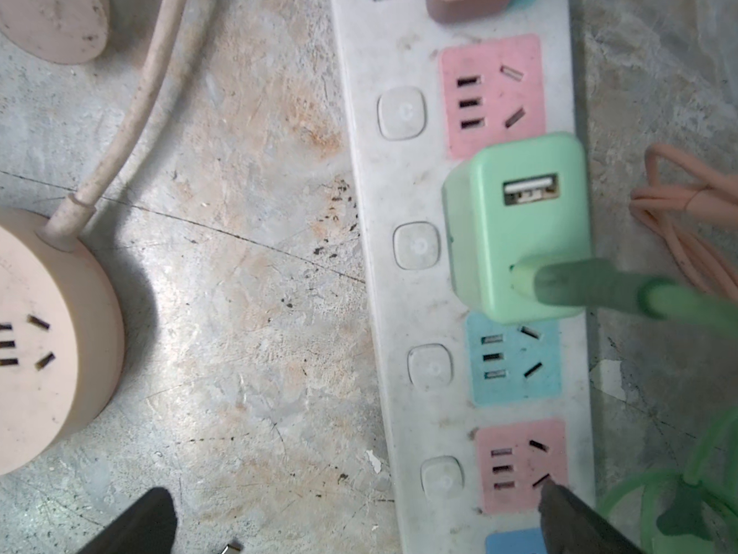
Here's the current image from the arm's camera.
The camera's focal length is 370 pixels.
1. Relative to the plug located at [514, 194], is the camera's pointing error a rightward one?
no
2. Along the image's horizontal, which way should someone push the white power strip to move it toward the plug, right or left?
right
